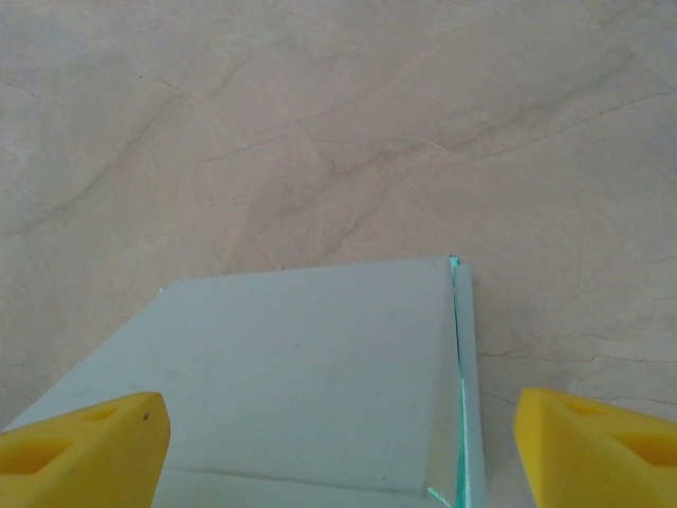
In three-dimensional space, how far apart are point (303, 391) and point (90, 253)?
243 millimetres

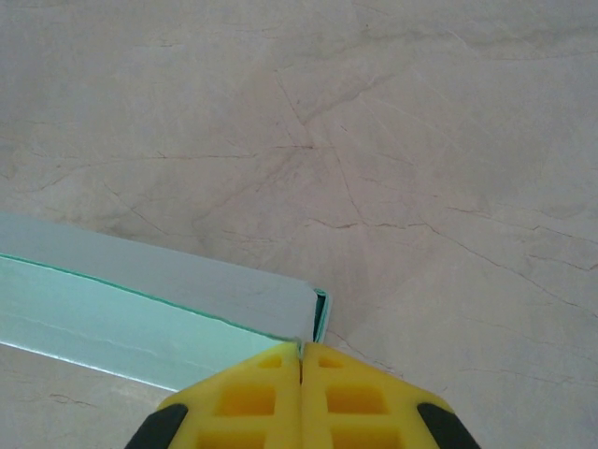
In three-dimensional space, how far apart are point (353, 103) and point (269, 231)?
96 millimetres

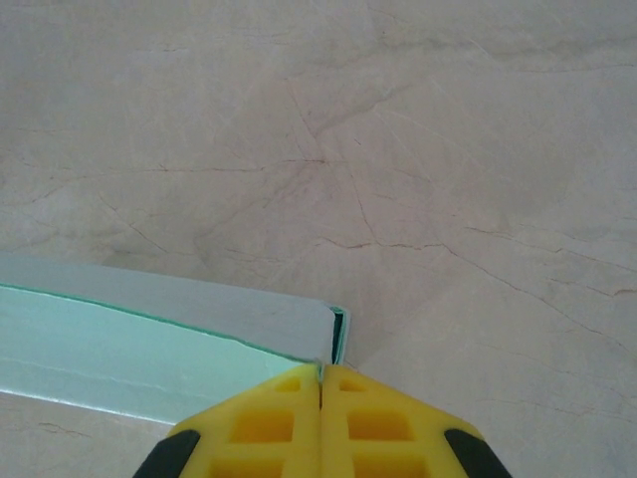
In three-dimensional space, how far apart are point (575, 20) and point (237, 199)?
222 millimetres

